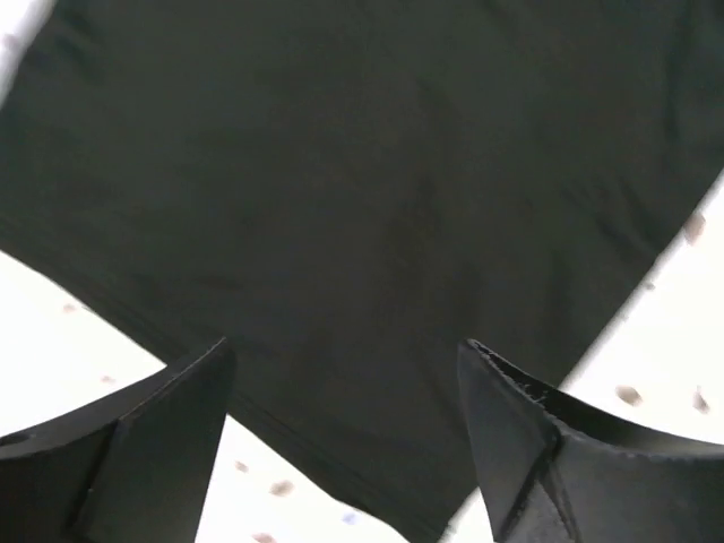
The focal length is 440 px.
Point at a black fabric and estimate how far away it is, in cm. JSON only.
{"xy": [347, 187], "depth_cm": 29.4}
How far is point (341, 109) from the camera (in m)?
0.289
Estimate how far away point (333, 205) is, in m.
0.296
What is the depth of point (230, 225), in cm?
30.2
